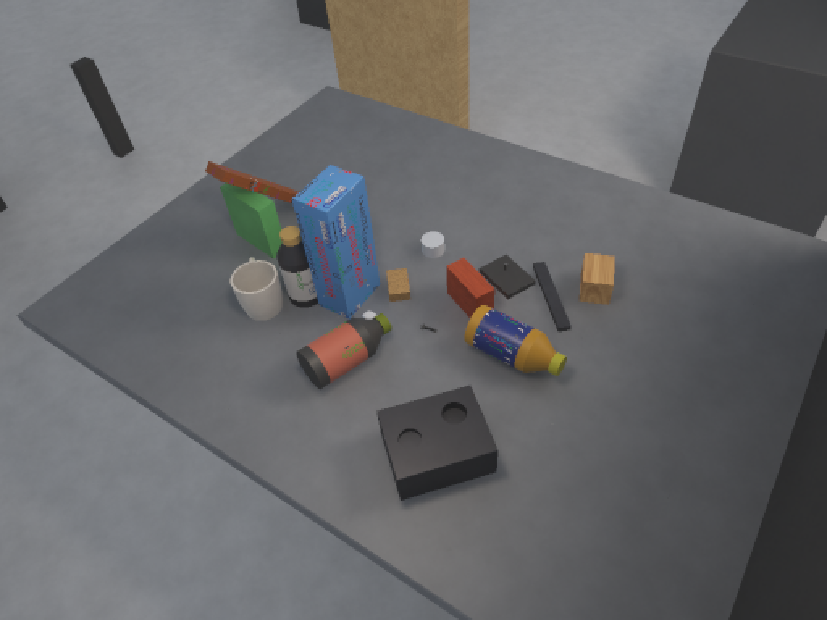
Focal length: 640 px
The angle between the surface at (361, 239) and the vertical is 0°.
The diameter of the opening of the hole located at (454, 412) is 1.3 in.
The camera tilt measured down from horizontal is 48°.
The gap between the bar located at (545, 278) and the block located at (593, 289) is 1.2 in.
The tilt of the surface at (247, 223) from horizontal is 90°.
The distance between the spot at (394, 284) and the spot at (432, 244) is 4.0 in.
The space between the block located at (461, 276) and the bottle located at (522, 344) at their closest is 0.3 in.
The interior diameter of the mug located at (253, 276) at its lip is 2.5 in.
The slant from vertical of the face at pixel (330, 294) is 0°.
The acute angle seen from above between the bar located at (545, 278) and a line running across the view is 81°.
